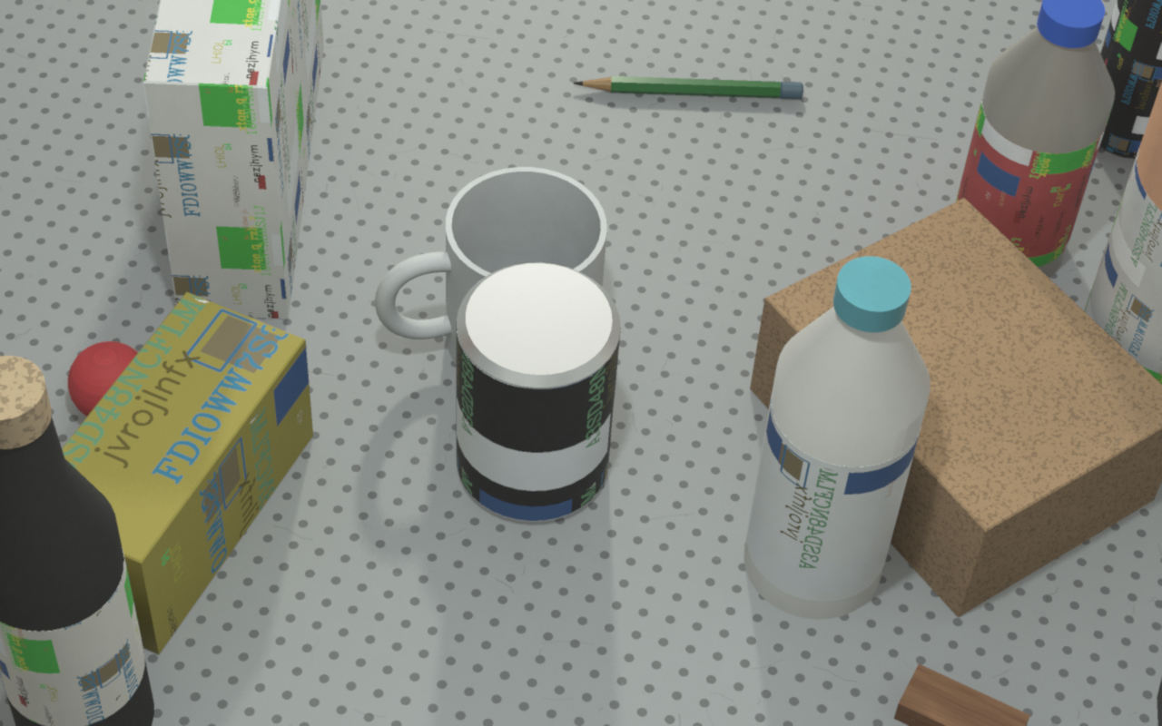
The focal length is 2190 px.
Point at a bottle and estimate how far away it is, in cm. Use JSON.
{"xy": [1040, 131], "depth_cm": 107.0}
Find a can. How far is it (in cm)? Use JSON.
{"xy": [536, 390], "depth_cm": 96.6}
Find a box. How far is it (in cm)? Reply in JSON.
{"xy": [193, 449], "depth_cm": 97.3}
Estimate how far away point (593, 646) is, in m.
1.005
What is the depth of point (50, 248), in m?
1.145
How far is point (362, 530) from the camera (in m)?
1.040
